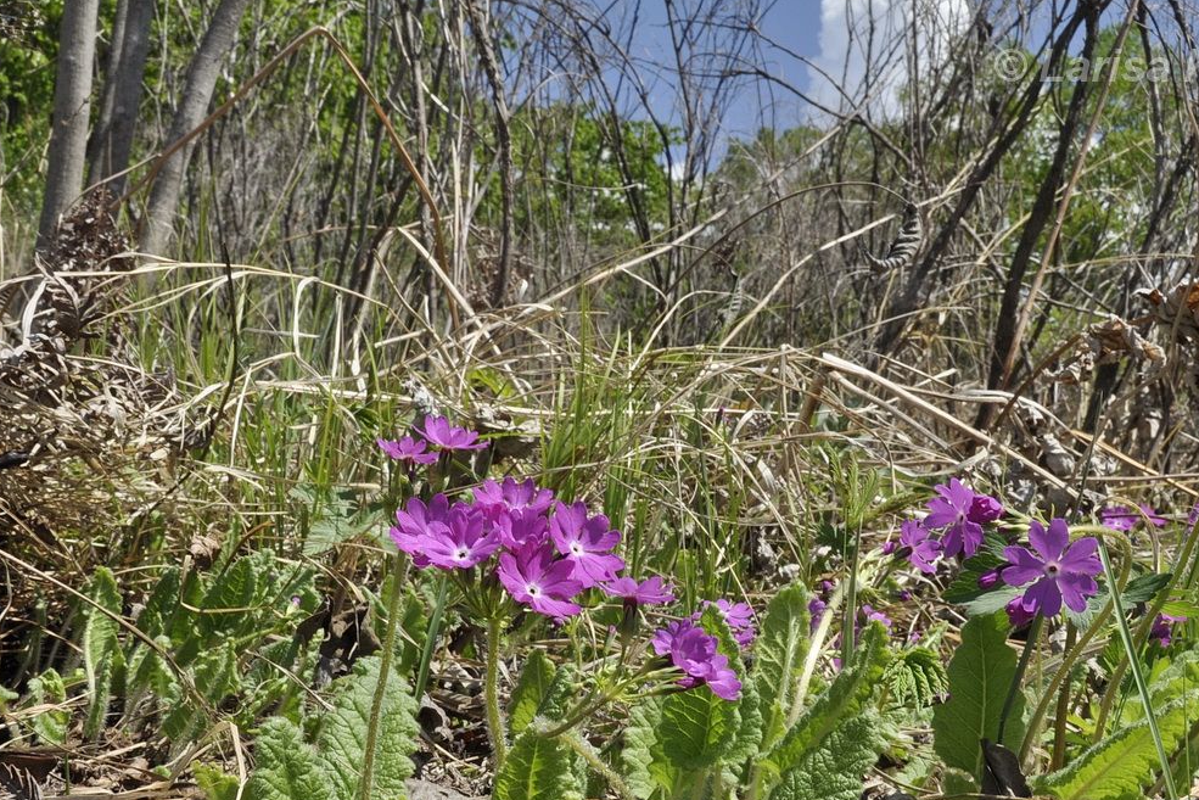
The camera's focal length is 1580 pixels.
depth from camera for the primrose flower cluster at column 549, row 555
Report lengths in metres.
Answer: About 0.379 metres.
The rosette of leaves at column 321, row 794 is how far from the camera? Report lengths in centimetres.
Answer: Approximately 39.1 centimetres.
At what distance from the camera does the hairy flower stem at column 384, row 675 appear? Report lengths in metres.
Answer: It's about 0.398 metres away.
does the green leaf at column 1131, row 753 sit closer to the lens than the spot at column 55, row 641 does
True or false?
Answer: true
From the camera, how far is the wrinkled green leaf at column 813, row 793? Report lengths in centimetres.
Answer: Estimated at 38.8 centimetres.
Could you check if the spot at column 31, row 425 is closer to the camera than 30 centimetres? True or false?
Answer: false
